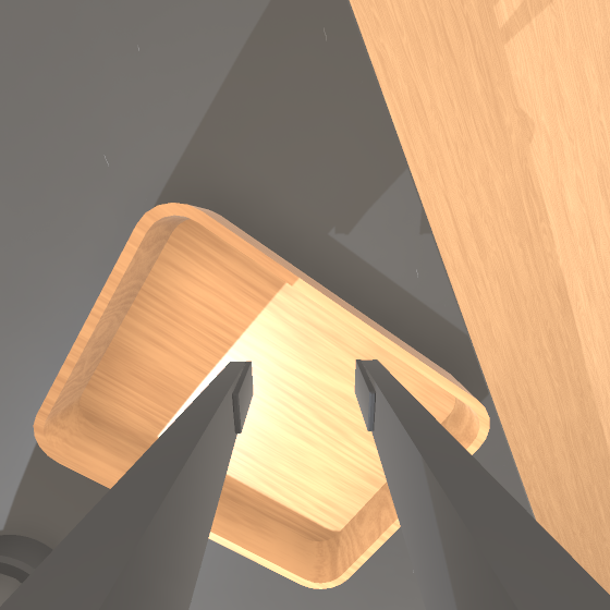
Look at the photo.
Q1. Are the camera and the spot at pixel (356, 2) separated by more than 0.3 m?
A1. yes

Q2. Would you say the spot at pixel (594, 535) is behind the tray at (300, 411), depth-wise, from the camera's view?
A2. yes

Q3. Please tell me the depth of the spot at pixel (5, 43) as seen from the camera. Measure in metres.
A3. approximately 0.171 m

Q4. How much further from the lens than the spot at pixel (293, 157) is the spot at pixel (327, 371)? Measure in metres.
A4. approximately 0.035 m

